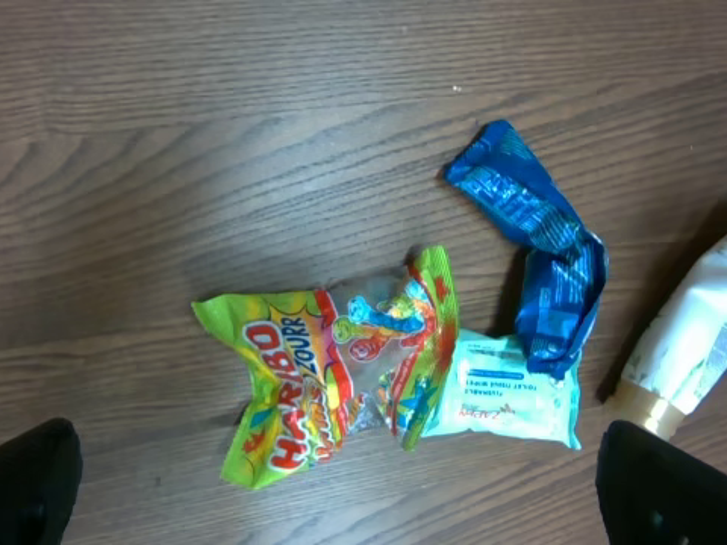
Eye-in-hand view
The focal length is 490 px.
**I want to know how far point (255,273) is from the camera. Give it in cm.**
32.5 centimeters

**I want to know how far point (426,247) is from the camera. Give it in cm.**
35.4 centimeters

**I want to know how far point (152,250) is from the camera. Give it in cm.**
30.6 centimeters

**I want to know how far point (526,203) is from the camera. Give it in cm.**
32.9 centimeters

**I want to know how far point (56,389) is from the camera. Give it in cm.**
30.1 centimeters

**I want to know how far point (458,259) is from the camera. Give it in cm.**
36.2 centimeters

